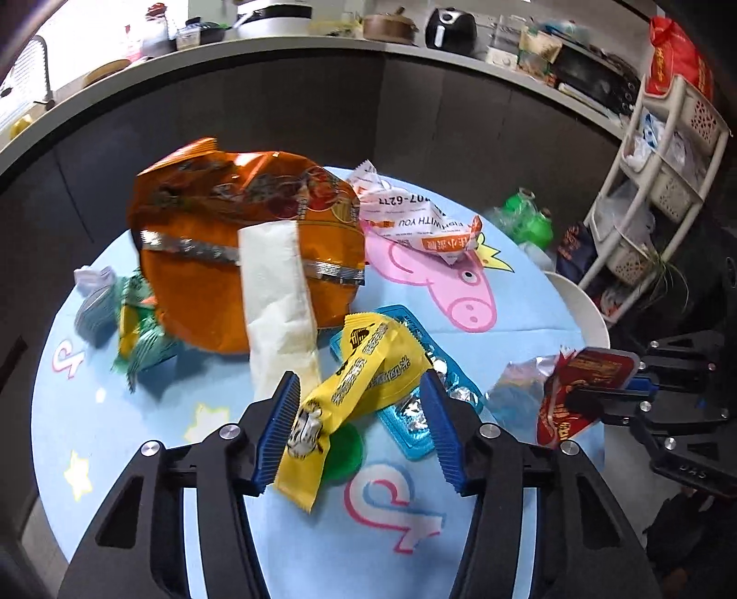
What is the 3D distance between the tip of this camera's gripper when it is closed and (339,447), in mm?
53

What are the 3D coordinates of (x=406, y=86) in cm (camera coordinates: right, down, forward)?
(21.7, -106.4, 102.6)

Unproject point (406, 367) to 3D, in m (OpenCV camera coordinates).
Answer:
(0.025, 0.032, 0.154)

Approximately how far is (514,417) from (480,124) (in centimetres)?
131.3

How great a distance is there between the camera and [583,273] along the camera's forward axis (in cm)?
75.6

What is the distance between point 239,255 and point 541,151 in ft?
4.299

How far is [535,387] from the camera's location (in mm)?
104

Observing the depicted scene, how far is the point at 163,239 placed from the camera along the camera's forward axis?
130 mm

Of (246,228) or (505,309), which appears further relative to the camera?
(505,309)

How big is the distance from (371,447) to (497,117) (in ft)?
4.351

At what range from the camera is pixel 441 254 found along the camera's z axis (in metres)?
0.242

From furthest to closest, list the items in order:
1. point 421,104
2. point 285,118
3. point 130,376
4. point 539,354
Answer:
1. point 421,104
2. point 285,118
3. point 539,354
4. point 130,376

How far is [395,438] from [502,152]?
4.332ft

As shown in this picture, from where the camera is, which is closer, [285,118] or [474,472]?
[474,472]

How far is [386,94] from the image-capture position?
1107 millimetres

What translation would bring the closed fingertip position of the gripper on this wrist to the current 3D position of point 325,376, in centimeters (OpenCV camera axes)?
(-2.3, 0.9, 5.1)

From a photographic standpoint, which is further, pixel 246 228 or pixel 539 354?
pixel 539 354

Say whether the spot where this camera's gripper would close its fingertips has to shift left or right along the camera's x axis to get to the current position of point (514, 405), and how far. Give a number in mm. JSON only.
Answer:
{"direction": "right", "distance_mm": 77}

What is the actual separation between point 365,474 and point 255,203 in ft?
0.570

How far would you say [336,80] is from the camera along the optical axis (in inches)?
33.29

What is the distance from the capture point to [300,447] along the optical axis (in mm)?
125

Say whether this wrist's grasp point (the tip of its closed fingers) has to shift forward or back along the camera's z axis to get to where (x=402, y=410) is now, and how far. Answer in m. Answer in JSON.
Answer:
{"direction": "forward", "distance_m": 0.032}

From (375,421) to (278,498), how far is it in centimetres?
7.7

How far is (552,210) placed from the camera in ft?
3.443

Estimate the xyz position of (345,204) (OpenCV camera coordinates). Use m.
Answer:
(-0.010, -0.068, 0.173)

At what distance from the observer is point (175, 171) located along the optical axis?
0.113 meters

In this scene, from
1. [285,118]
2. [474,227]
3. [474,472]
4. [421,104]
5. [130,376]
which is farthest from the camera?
[421,104]
